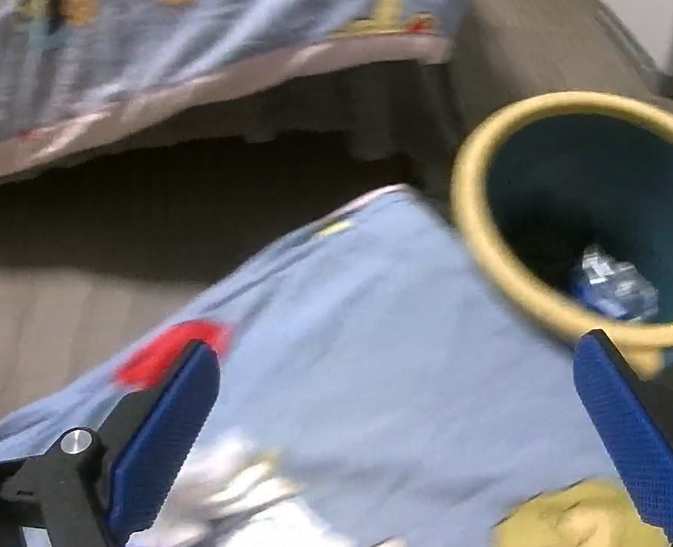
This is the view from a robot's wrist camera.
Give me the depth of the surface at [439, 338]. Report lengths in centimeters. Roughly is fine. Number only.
30
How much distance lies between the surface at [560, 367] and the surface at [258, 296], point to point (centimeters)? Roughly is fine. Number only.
21
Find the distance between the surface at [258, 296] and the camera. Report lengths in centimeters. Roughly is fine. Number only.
33
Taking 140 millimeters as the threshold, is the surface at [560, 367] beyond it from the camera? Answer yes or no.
yes
